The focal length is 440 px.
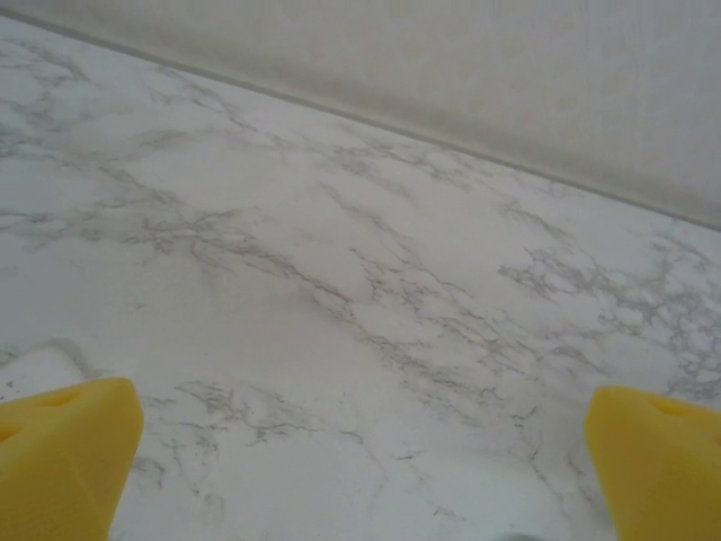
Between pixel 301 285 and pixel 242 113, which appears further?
pixel 242 113

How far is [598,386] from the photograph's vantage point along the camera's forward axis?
407 mm

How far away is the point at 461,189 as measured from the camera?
502 mm

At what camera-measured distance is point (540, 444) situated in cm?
35.5

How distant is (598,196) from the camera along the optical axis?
0.583 m

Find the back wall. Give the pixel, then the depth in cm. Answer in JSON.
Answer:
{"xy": [507, 79], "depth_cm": 49.2}

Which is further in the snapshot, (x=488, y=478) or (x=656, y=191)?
(x=656, y=191)

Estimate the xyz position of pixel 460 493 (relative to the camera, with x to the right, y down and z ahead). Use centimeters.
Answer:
(7.4, 15.9, 31.4)

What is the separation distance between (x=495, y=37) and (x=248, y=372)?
0.406 metres

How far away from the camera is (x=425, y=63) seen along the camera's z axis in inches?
19.00

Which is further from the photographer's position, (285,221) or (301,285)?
(285,221)

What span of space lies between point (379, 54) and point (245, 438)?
1.326 ft

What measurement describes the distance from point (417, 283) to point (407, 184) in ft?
0.416

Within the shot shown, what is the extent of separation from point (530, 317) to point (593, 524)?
17.6 cm

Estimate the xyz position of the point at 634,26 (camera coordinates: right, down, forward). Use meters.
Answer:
(0.275, -0.242, 0.434)

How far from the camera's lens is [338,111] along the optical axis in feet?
1.730

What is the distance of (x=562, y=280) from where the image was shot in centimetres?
47.1

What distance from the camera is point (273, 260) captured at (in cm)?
37.3
